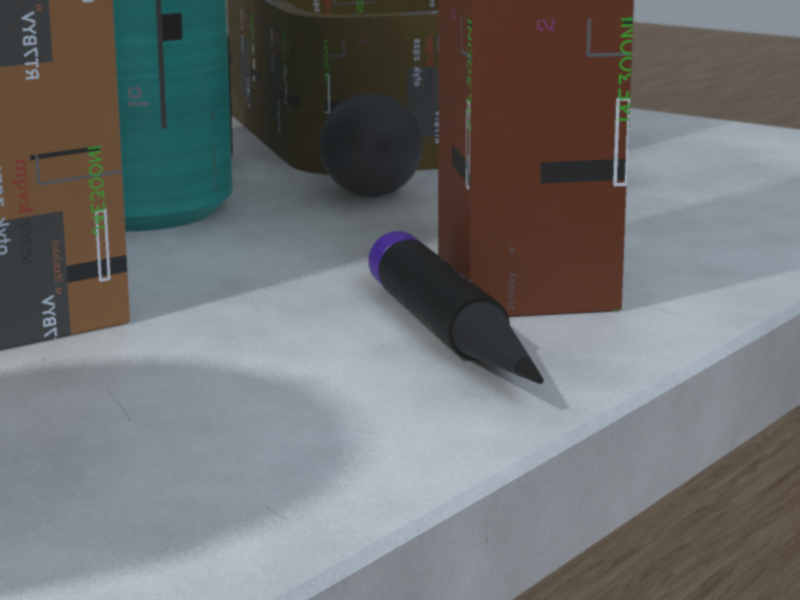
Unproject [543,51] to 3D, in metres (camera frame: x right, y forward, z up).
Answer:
(0.034, 0.397, 0.059)

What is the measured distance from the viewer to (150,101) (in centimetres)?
48.1

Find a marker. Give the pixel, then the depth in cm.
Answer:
(449, 304), 38.4 cm

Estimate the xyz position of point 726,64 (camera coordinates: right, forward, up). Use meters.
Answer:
(0.924, 4.690, 0.666)

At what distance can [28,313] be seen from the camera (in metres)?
0.395

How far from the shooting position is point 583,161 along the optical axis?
406mm

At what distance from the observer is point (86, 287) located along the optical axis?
40.2cm

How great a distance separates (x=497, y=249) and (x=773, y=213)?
0.141 meters

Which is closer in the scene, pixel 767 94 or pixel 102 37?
pixel 102 37

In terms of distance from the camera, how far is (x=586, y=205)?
16.14 inches

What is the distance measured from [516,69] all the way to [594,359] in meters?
0.072

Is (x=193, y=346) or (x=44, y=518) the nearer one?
(x=44, y=518)

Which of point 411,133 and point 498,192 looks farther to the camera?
point 411,133

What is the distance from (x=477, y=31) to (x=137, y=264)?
0.128 m

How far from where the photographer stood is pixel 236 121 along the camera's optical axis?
658 mm

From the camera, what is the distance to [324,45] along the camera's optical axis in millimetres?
555

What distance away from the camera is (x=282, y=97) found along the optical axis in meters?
0.582

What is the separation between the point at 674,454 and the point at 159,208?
18.5 centimetres
